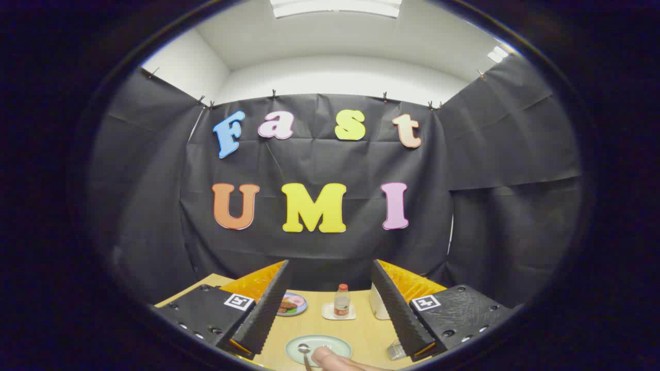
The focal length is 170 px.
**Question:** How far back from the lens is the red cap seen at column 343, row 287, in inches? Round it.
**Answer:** The red cap seen at column 343, row 287 sits about 18 inches away.

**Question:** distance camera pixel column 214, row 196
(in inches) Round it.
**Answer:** Its depth is about 33 inches.

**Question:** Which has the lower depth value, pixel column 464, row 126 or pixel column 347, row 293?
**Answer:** Pixel column 347, row 293 sits closer.

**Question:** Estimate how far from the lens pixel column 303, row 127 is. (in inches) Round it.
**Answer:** It's about 38 inches away.

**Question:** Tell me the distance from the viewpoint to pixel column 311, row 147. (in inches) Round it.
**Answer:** The camera is 38 inches from pixel column 311, row 147.

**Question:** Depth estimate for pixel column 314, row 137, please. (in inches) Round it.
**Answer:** Pixel column 314, row 137 sits about 38 inches away.

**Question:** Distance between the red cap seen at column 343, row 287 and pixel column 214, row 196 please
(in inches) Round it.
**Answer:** I'd say 37 inches.

